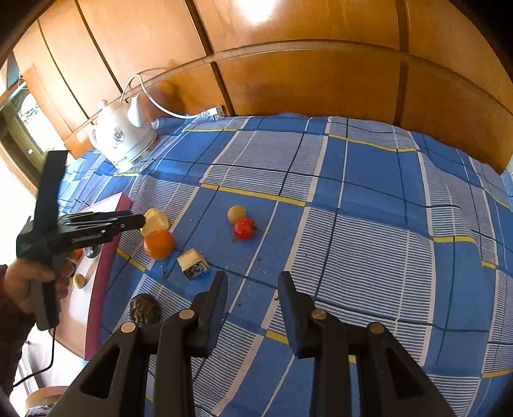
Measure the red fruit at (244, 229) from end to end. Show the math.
Real size: about 2.5 cm
Endpoints: (239, 219), (249, 239)
Apparent size = sqrt((249 - 239)^2 + (239 - 219)^2) = 22 px
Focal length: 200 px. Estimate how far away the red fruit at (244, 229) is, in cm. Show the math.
Distance from the camera = focal length * real size / apparent size = 200 * 2.5 / 22 = 22.7 cm
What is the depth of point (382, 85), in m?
0.236
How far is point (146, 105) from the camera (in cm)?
47.5
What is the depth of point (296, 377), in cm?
13.6
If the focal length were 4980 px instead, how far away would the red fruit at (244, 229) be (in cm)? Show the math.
Distance from the camera = focal length * real size / apparent size = 4980 * 2.5 / 22 = 565.9 cm
